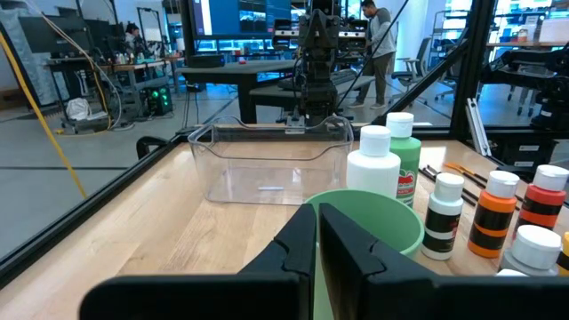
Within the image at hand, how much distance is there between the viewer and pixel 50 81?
4.522 meters

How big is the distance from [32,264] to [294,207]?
35.3 centimetres

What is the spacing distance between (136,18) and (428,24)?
4.843 meters

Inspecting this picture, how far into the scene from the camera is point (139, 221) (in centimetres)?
44.1

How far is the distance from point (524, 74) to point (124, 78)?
17.193ft

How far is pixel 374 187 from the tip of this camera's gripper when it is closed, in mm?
169

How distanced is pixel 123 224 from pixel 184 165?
0.221m

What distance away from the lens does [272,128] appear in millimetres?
770

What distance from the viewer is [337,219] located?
0.089 m

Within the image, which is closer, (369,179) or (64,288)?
(369,179)

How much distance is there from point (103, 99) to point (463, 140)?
5.128 metres

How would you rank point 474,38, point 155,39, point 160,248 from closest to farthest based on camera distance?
point 160,248
point 474,38
point 155,39

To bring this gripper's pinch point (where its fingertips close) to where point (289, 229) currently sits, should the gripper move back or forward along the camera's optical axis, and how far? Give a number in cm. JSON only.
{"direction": "back", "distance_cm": 2.9}

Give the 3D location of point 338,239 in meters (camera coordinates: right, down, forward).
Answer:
(0.014, 0.020, 0.076)

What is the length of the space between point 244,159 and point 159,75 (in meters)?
5.502

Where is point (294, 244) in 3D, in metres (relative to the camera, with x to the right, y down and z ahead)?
(0.002, 0.020, 0.072)

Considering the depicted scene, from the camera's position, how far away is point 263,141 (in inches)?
30.19

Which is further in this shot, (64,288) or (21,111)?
(21,111)

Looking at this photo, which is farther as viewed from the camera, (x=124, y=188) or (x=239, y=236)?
(x=124, y=188)

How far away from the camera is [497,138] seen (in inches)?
28.90

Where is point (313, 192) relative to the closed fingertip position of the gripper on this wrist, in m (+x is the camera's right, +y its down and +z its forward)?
(0.033, 0.028, 0.360)

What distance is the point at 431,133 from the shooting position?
76.7 centimetres

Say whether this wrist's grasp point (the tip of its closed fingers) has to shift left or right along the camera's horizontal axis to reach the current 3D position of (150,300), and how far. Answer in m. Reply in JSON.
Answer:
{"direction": "left", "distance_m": 0.027}

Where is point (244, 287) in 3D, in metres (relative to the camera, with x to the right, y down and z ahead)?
(-0.005, 0.015, 0.035)

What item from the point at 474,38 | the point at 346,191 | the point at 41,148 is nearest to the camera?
the point at 346,191

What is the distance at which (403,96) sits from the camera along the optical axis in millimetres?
690

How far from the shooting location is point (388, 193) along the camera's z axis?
0.270 meters
